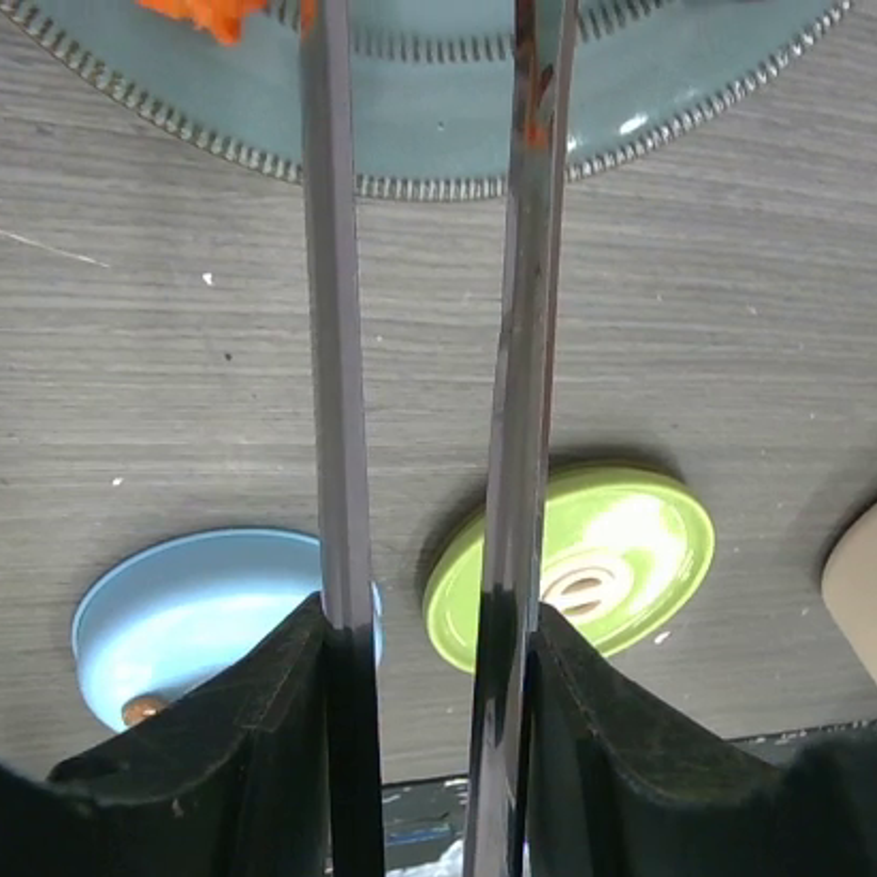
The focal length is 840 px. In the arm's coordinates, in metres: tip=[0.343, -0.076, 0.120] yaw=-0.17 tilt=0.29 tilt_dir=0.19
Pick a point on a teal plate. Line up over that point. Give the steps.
Teal plate: at (662, 65)
Where the gripper would land: (426, 610)
Error right in the image: about 0.075 m
Error up in the image: about 0.062 m
Image right, in the arm's axes = (cos(yaw), sin(yaw)) = (cos(-0.17), sin(-0.17)) = (0.986, -0.169)
Image up, in the arm's axes = (-sin(yaw), cos(yaw)) = (0.169, 0.986)
Move = error right * image right + error up * image up = 0.075 * (0.986, -0.169) + 0.062 * (0.169, 0.986) = (0.084, 0.048) m
Target = tip + move = (0.343, -0.076) + (0.084, 0.048) = (0.427, -0.028) m
Distance to move = sqrt(0.084^2 + 0.048^2) = 0.097 m
Lined up before the move (within 0.02 m)? 0.097 >= 0.02, so no
